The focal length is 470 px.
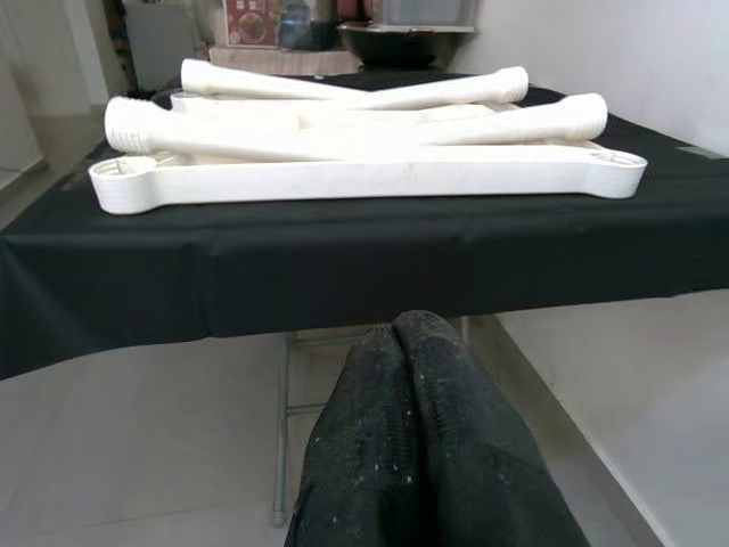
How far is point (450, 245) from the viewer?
41.7 centimetres

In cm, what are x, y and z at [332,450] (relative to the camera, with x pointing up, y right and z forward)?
(-2.4, -0.5, 6.3)

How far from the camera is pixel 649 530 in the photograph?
2.737 feet

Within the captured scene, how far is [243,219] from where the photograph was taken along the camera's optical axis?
409 mm

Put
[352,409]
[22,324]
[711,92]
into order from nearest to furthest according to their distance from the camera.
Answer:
[352,409], [22,324], [711,92]

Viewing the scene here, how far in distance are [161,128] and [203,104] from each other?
0.881ft

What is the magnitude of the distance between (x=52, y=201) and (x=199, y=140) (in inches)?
5.59

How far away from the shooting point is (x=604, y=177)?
1.559 feet

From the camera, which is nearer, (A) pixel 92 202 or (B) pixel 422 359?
(B) pixel 422 359

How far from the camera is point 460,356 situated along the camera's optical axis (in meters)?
0.076

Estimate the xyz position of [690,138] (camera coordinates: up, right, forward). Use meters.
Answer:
(0.206, 0.486, 0.708)

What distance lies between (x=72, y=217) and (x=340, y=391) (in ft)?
1.340

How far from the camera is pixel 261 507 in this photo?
2.948ft

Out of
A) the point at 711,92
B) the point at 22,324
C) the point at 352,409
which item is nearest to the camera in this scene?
the point at 352,409

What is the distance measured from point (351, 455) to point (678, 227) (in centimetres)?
50.1

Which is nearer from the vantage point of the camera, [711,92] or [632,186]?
[632,186]

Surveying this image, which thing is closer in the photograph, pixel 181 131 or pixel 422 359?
pixel 422 359

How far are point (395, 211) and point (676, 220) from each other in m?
0.275

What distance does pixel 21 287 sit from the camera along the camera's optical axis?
1.177ft

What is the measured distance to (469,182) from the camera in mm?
461

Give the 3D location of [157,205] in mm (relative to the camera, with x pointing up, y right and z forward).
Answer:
(60, -187, 409)

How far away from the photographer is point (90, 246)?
0.365 meters

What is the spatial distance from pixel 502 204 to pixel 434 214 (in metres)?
0.076
